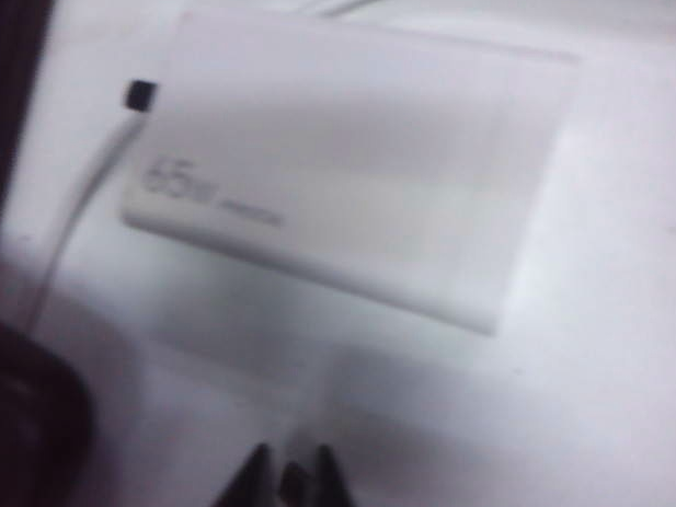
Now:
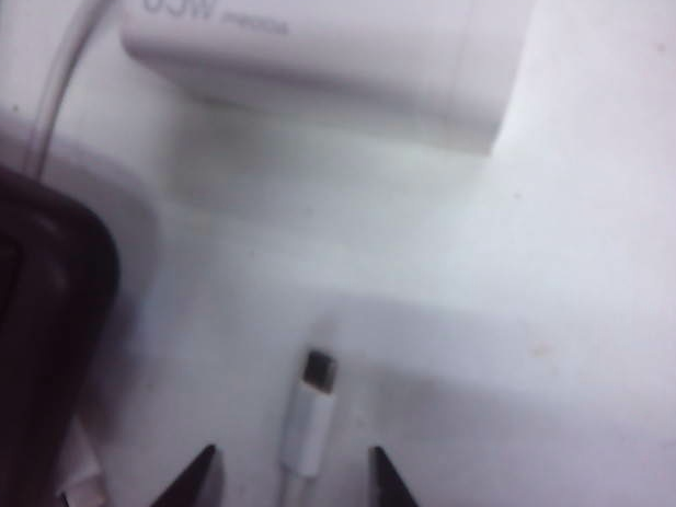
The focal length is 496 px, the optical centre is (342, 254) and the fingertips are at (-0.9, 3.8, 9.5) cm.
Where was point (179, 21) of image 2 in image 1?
[177, 201]
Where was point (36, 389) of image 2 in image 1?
out of view
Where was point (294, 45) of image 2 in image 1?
[290, 238]
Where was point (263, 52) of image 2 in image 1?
[259, 240]
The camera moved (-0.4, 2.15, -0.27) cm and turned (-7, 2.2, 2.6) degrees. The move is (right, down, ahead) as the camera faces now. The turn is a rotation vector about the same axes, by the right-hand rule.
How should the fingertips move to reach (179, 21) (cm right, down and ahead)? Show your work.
Same point in image 1: (177, 201)
Lens distortion: small
With the camera's turn undone = (177, 201) rotated by (7, -2.2, -2.6) degrees = (148, 146)
Disparity in y = 146 − 21 = 125 px
Pixels from centre = 146 − 254 = -108 px
Depth = (focal length × move down − pixels from centre × move ahead) / disparity = (496 × 2.15 − (-108) × (-0.27)) / 125 = (1066.4 − 29.16) / 125 = 1037.24 / 125 = 8.3 cm
Right of the camera = (x − centre x) × depth / focal length = (179 − 342) × 8.3 / 496 = -2.7 cm
Down from the camera = (y − centre y) × depth / focal length = (21 − 254) × 8.3 / 496 = -3.9 cm
Offset = (right, down, depth) − fingertips = (-2.7, -3.9, 8.3) − (-0.9, 3.8, 9.5) = (-1.8, -7.7, -1.2) cm
Between the fingers? no
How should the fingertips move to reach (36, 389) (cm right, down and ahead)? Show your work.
Same point in image 1: out of view, so can't triangulate
Estimated depth ≈ 9.2 cm
Right of the camera = (x − centre x) × depth / focal length = (36 − 342) × 9.2 / 496 = -5.7 cm
Down from the camera = (y − centre y) × depth / focal length = (389 − 254) × 9.2 / 496 = 2.5 cm
Offset = (right, down, depth) − fingertips = (-5.7, 2.5, 9.2) − (-0.9, 3.8, 9.5) = (-4.8, -1.3, -0.3) cm
Between the fingers? maybe
